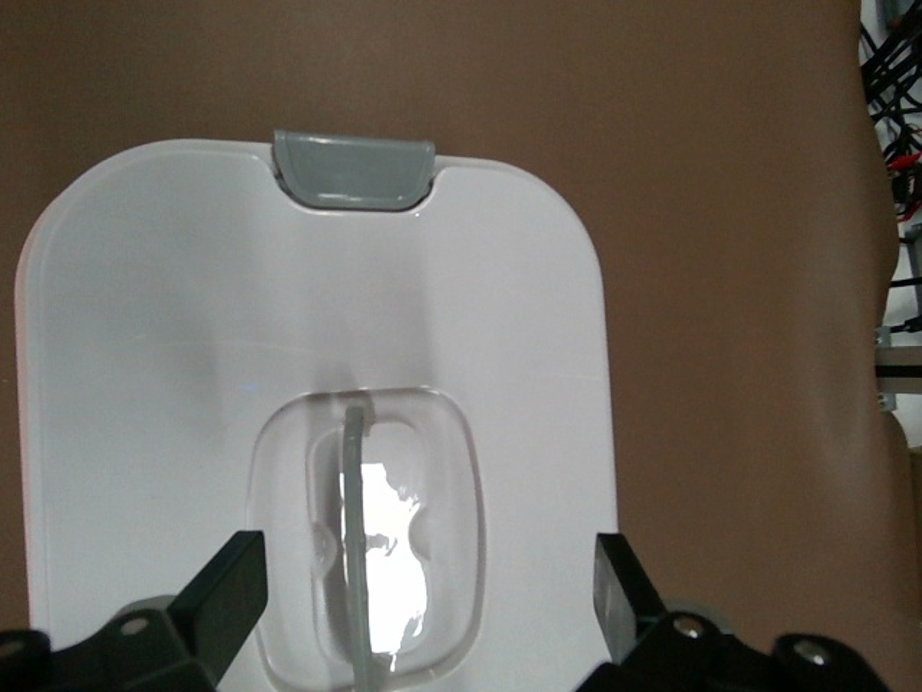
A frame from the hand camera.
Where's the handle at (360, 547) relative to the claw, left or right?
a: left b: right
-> a
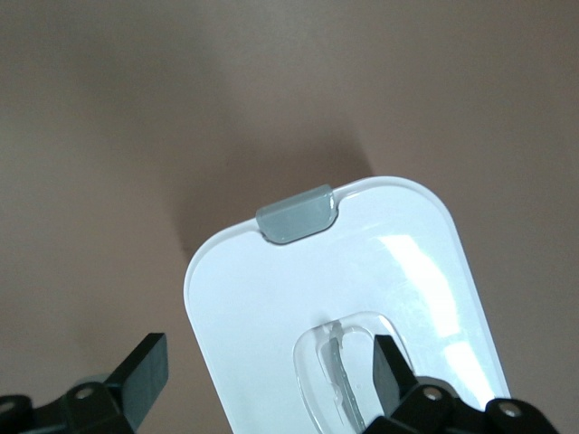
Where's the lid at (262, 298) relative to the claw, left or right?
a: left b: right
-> a
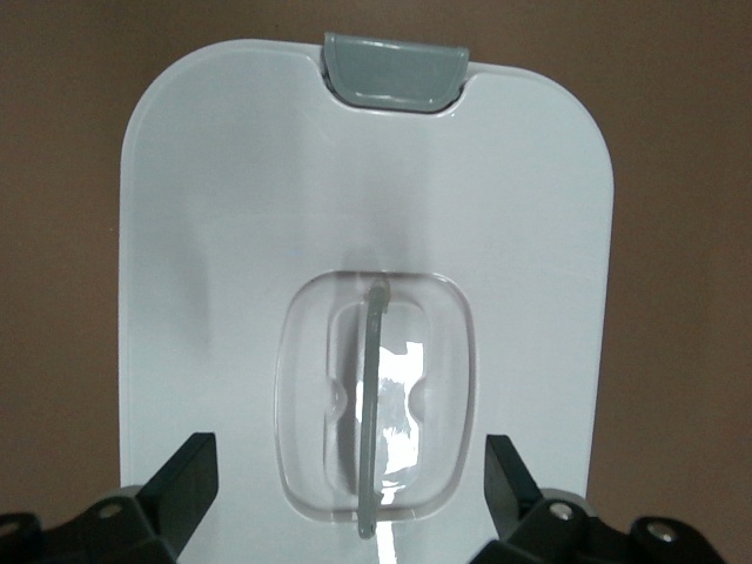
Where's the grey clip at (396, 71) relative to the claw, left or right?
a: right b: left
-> a
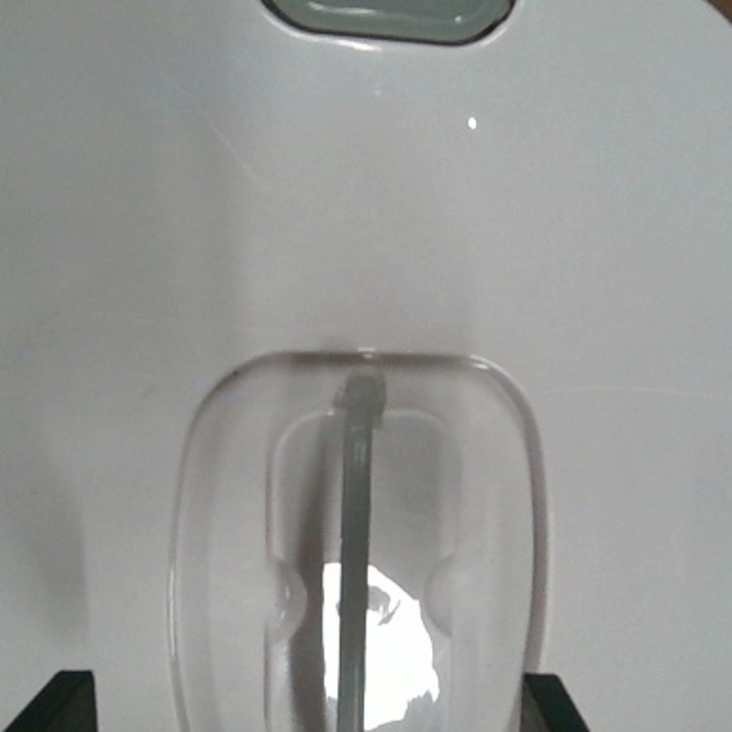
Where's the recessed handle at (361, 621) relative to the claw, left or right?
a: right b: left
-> a
